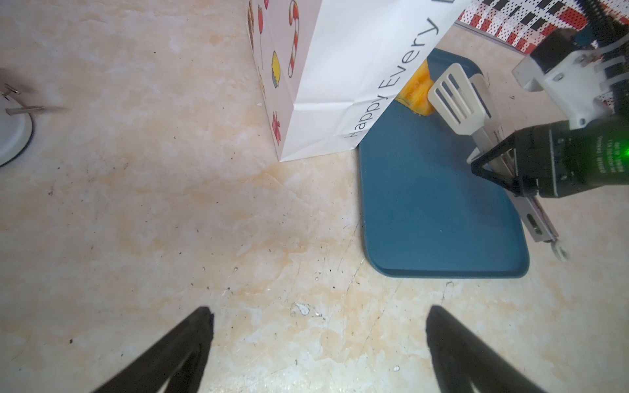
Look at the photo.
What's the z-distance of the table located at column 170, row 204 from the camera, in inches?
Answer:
9in
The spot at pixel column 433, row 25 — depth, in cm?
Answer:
16cm
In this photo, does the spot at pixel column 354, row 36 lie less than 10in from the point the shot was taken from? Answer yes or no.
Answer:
yes
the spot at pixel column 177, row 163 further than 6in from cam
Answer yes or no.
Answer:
yes
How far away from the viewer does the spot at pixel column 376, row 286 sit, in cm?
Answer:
27cm
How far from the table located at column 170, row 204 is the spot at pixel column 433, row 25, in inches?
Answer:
11in
